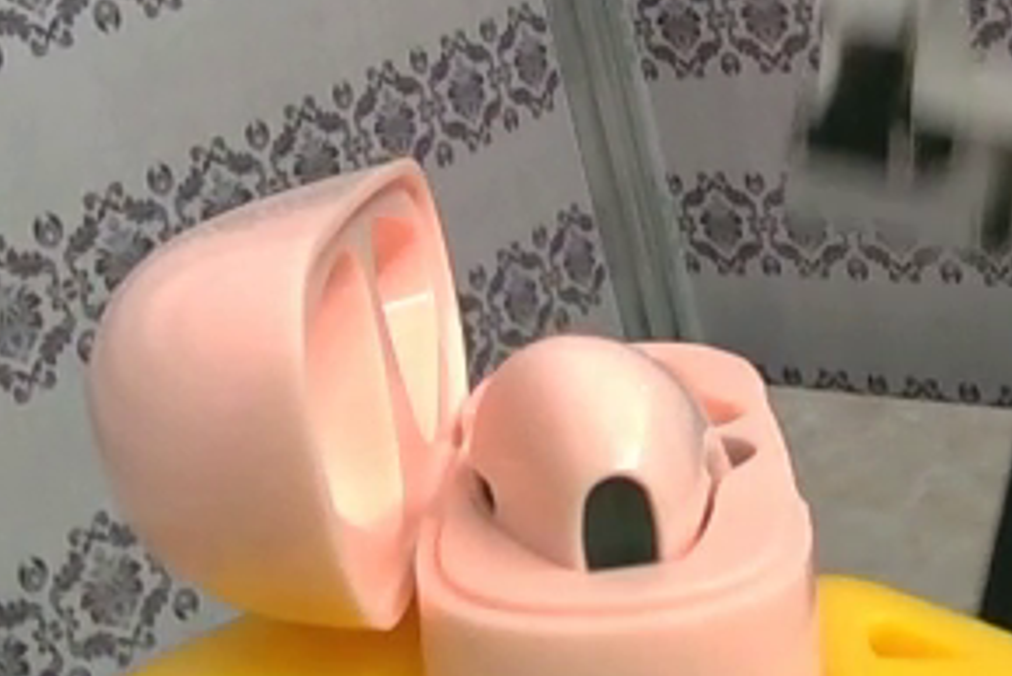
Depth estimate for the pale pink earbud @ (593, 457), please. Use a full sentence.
Measured from the camera, the pale pink earbud @ (593, 457) is 6.8 centimeters away.

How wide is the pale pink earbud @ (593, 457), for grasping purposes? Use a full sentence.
The pale pink earbud @ (593, 457) measures 1.4 centimeters across.

